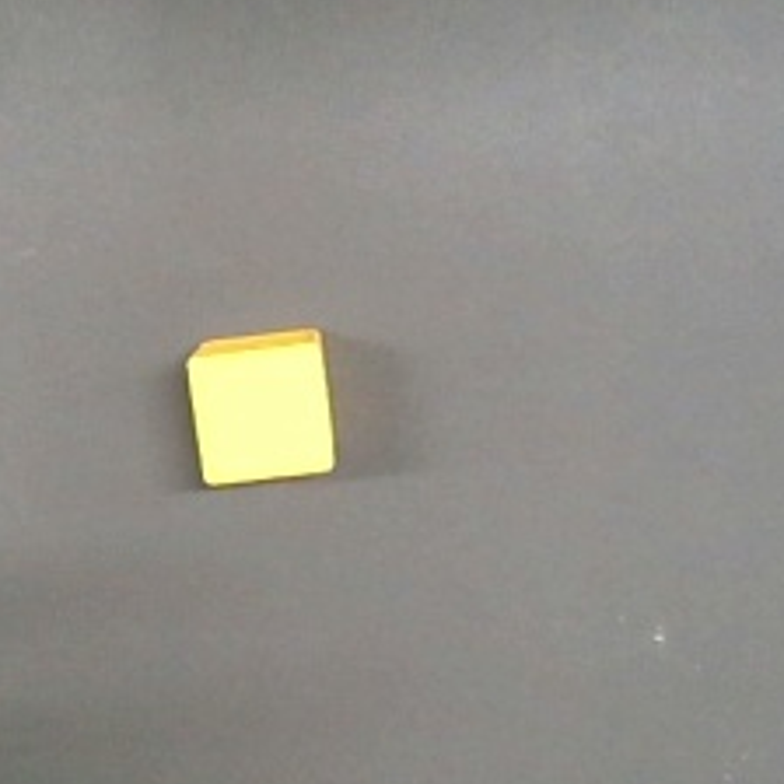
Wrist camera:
Could you tell me whether the yellow block at pixel (257,386) would fit into a gap 7 centimetres wide? Answer yes or no. Yes.
What distance separates the yellow block at pixel (257,386) from the camera? 51.0 centimetres.
